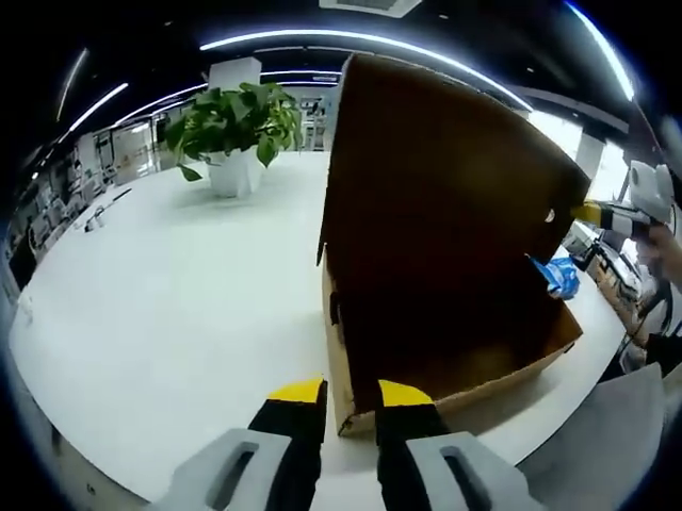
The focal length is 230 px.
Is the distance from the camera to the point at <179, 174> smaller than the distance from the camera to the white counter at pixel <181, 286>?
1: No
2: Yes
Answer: 1: No
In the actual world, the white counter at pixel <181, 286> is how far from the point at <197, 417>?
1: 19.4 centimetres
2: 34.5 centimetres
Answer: 1: 19.4 centimetres
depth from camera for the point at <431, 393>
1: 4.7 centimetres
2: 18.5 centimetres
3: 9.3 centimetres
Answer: 2: 18.5 centimetres
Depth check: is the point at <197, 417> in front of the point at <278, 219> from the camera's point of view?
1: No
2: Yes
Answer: 2: Yes
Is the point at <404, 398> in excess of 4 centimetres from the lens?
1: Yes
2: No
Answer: 1: Yes
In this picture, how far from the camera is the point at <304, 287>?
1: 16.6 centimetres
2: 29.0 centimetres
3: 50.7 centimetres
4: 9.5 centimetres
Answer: 2: 29.0 centimetres
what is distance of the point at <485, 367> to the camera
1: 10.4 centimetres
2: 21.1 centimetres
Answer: 2: 21.1 centimetres
